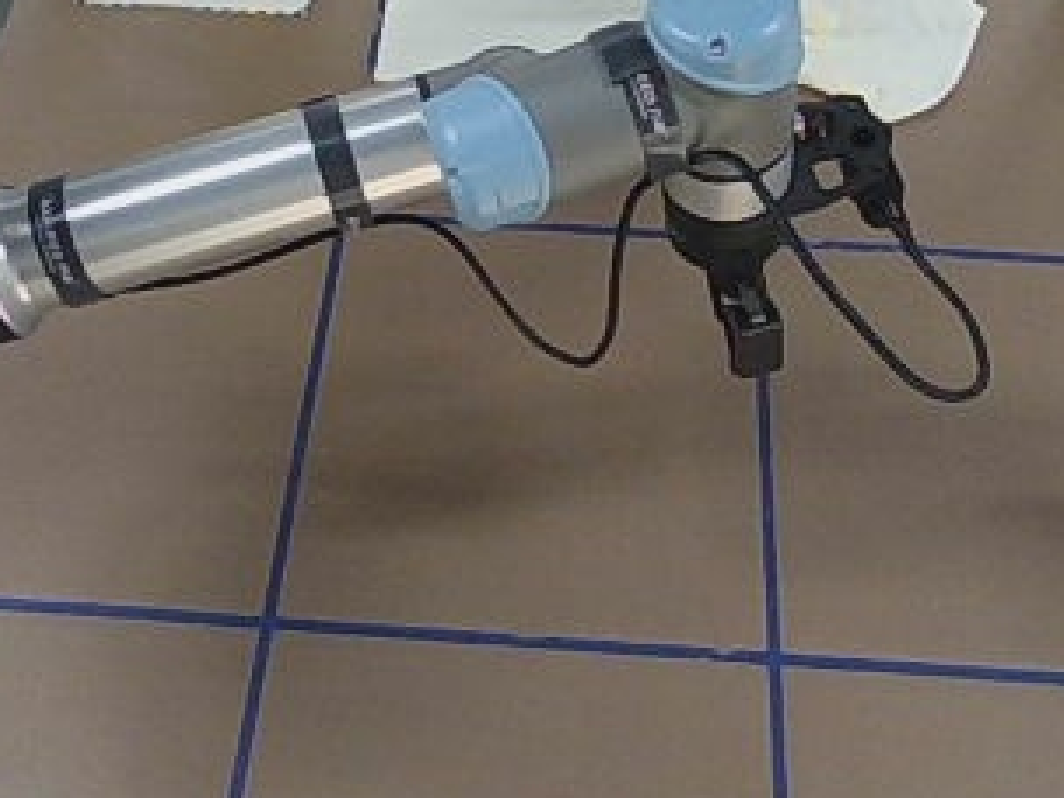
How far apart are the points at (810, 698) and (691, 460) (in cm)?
21.4
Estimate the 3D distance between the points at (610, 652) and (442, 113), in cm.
54.1
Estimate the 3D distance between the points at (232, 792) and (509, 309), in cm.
46.8
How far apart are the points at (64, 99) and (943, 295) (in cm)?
89.6
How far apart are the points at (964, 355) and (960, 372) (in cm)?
2.2
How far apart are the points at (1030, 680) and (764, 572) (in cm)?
21.5
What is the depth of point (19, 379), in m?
1.15
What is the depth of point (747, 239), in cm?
74.9
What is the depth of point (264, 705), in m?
0.98
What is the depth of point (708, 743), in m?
0.97
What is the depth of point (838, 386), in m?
1.15
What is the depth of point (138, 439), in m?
1.11
